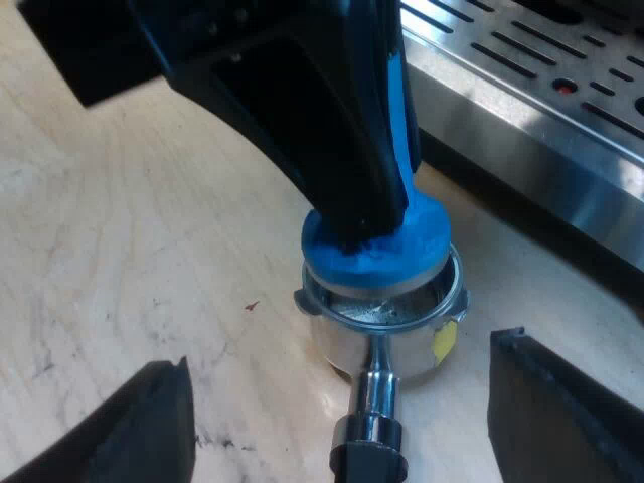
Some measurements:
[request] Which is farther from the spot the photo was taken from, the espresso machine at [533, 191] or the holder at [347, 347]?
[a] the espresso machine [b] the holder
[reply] [a]
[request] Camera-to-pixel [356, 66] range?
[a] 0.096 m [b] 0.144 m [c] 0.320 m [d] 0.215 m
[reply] [b]
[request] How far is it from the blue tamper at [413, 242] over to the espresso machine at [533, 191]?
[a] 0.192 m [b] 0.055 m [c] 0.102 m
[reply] [c]
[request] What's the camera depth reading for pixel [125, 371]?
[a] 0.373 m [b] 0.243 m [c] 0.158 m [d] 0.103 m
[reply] [b]
